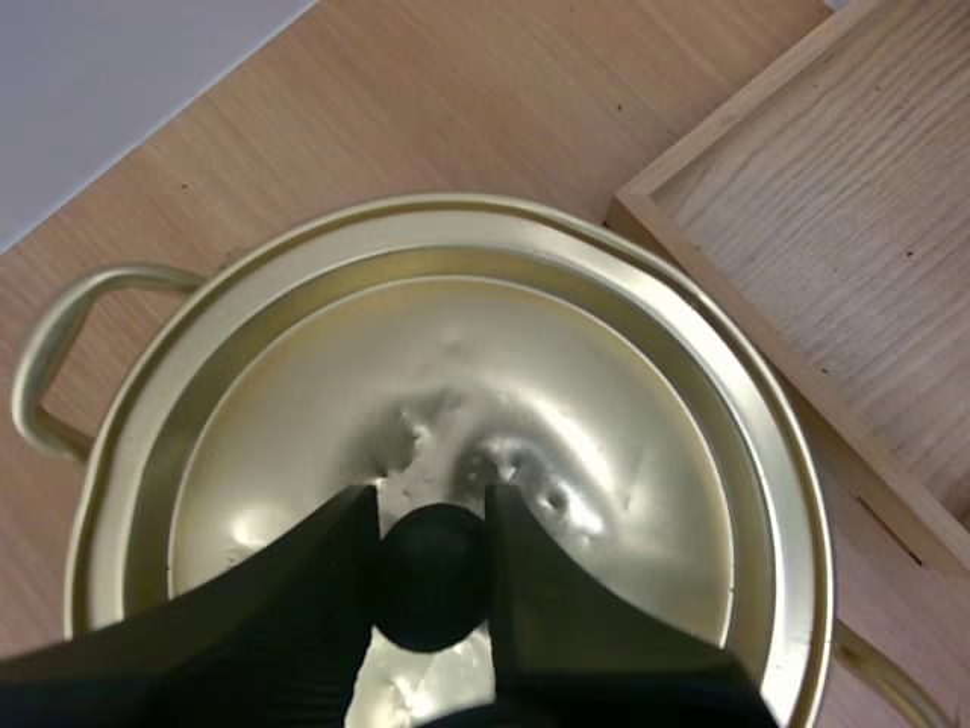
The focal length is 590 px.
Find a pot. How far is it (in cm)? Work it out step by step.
Position in the image: (432, 348)
Edge pixels: (14, 383), (816, 482)
Size in the image = √((816 − 14)² + (482 − 383)²) = 808 px
True size ≈ 18.0 cm
Distance = focal length × true size ÷ size in the image = 590 × 18.0 ÷ 808 = 13.1 cm
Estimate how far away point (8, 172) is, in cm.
23.6
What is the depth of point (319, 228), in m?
0.143
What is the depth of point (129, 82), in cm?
24.2
